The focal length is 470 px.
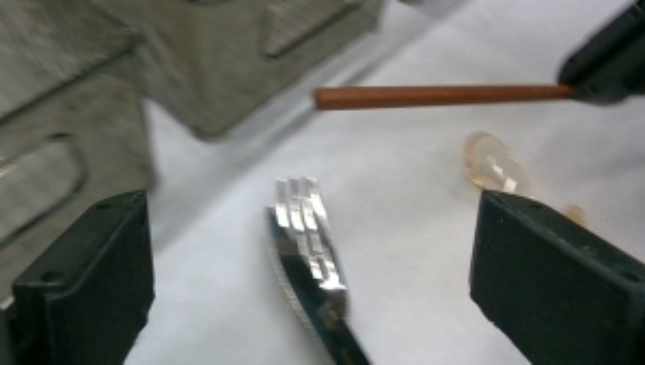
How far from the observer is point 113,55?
0.138 m

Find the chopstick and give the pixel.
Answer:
[441, 96]

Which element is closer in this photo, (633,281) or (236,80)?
(633,281)

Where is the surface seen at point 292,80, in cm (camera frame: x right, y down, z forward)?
(-1.6, -5.4, 24.8)

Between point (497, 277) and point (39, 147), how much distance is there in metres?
0.128

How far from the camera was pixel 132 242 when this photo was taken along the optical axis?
83mm

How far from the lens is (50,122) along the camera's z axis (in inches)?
5.14

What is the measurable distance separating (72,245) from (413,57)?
250 mm

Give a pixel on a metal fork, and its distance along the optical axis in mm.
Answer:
(307,236), 196 mm

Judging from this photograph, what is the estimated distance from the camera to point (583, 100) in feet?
0.703

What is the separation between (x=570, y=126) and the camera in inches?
10.65

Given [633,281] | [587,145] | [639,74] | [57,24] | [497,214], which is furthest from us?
[587,145]

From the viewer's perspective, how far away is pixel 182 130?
224mm

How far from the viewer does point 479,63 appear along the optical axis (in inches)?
11.56

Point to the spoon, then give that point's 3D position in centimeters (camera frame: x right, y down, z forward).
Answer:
[490,160], at (8.3, -1.1, 24.4)

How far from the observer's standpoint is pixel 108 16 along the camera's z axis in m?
0.150

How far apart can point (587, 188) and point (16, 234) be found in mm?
252

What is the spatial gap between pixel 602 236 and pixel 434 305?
0.093 metres

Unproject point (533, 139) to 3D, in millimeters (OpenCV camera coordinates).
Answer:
(110, -23, 259)

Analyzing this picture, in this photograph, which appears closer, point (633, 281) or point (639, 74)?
point (633, 281)
